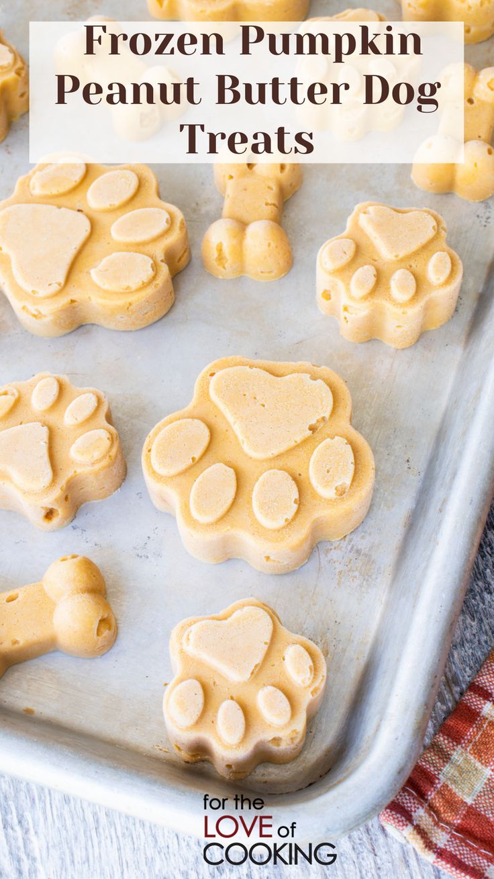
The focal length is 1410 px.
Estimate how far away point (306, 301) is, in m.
0.372
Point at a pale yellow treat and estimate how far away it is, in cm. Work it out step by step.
Location: (260, 464)
Opposite edges: (146, 481), (369, 448)
Apparent span = √((369 - 146)² + (481 - 448)²) = 225 px
True span ≈ 5.4 cm
Depth = focal length × true span / apparent span = 1410 × 5.4 / 225 = 33.8 cm
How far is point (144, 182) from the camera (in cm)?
37.5
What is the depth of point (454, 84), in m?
0.384
